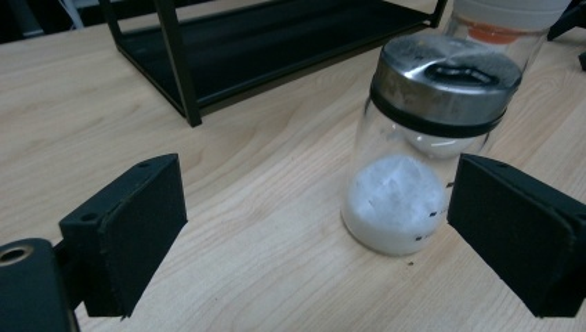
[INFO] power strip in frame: 0
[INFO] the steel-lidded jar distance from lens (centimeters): 11.1
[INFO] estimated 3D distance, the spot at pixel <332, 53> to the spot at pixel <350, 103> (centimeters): 9.4
